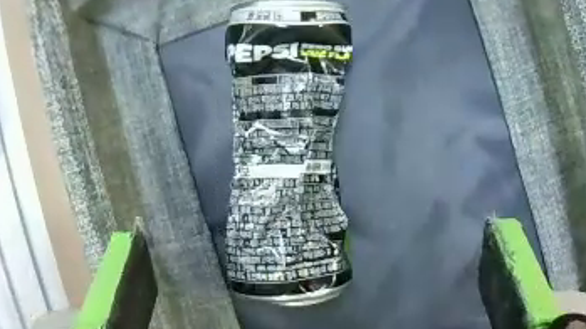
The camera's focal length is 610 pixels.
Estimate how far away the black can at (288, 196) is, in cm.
26.7
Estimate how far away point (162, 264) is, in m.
0.291
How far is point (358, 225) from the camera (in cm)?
29.6
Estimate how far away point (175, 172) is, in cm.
29.9
